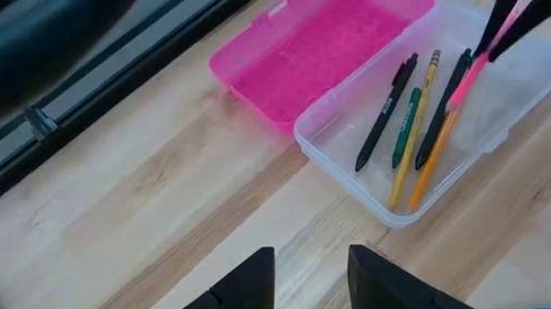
From the middle of the image, which direction, left or right, should a sideways sweep go so that it reaches the border having never met the teal pen at pixel (406, 127)? Left
For someone opposite the camera, to bring the black frame rail at pixel (184, 20) closer to the yellow pencil at pixel (399, 180), should I say move it to your right or left? Left
In the picture, if the teal pen at pixel (406, 127) slid a little to the right, would the sideways gap between the teal pen at pixel (406, 127) and the black frame rail at pixel (184, 20) widen? Yes
